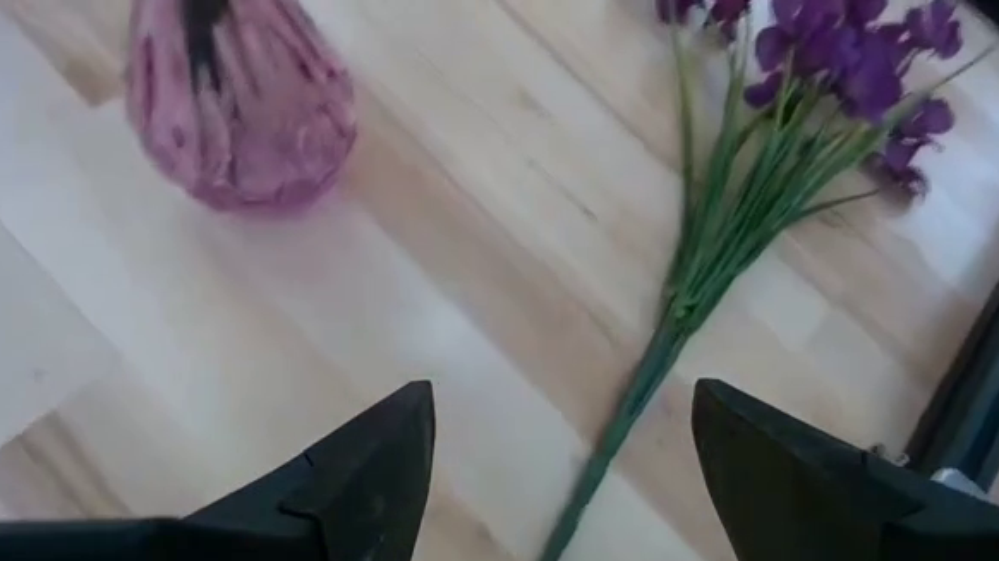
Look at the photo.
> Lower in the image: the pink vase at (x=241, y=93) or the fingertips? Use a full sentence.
In the image, the fingertips appear lower than the pink vase at (x=241, y=93).
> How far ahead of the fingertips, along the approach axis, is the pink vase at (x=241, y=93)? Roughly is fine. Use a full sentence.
Projected onto the approach axis, the distance from the fingertips to the pink vase at (x=241, y=93) comes to 5 centimeters.
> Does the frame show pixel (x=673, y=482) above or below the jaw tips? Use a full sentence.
In the frame, pixel (x=673, y=482) is below the jaw tips.
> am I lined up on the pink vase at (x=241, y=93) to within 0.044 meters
no
